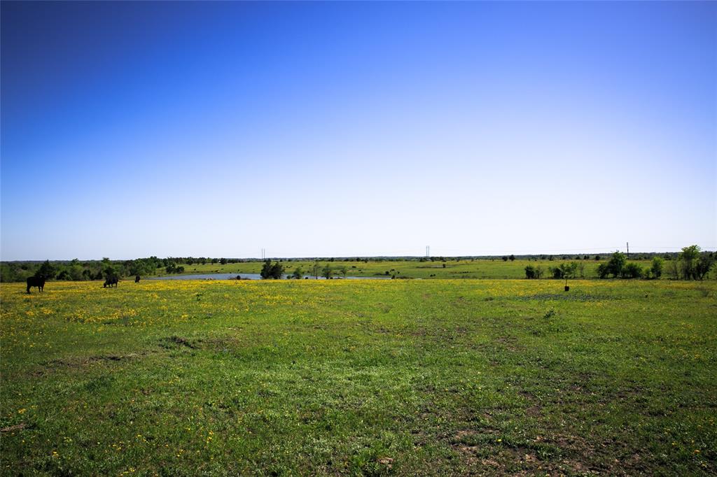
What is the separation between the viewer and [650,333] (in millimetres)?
23016

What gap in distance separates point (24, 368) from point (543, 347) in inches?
1081

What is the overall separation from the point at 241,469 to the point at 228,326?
18301 mm

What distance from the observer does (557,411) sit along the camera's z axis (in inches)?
491

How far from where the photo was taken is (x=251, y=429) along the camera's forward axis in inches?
460

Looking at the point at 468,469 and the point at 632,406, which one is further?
the point at 632,406

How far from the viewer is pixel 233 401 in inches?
541

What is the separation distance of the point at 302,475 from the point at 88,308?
34.9 m

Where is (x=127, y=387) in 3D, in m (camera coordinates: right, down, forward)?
(-9.85, 6.35, 15.15)

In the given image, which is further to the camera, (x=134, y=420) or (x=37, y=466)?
(x=134, y=420)

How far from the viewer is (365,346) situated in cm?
2119

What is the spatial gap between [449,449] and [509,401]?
167 inches

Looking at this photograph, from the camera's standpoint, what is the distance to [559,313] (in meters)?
30.7

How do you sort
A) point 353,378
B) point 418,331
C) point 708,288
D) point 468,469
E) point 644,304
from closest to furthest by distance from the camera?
1. point 468,469
2. point 353,378
3. point 418,331
4. point 644,304
5. point 708,288

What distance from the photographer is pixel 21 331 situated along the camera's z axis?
24750 mm

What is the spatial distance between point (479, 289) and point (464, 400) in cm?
4033

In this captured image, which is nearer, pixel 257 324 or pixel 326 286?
pixel 257 324

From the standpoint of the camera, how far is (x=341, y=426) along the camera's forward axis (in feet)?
38.5

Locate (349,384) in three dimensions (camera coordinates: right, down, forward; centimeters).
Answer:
(-41, 632, 1535)

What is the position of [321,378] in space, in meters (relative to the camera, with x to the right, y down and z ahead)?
(-1.71, 6.38, 16.20)

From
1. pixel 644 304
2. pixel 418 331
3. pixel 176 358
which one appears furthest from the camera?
pixel 644 304

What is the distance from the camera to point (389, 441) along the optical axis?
10820mm

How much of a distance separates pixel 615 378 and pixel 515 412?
6.36m
